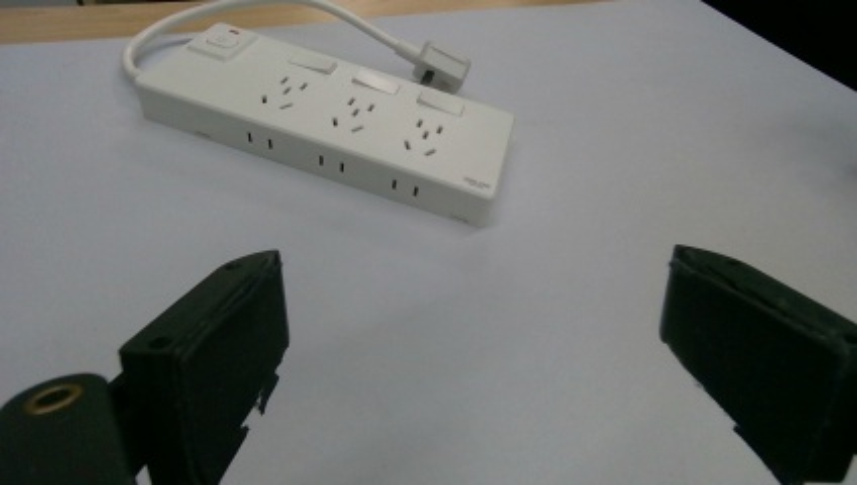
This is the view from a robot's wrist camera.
Give me a length estimate for the power strip. (in mm) A rough figure will do. Return JSON. -> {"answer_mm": 213}
